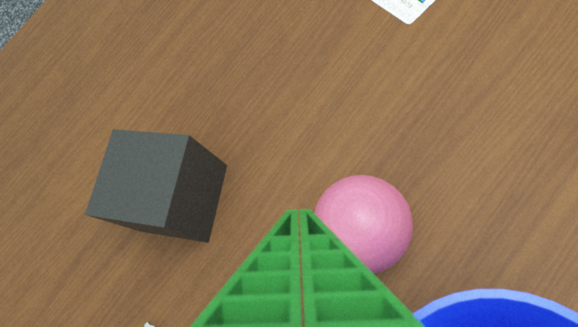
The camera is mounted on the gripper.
Determine how far the end effector tips are from the ball at (368, 219). (Unit: m) Number only.
Answer:
0.056
Side offset from my fingertips to the block at (158, 184)? (Unit: m)
Answer:
left 0.084
Which way is the point at (378, 268) from the fingertips, left or right, and how far? (Unit: m)
Answer:
right 0.044
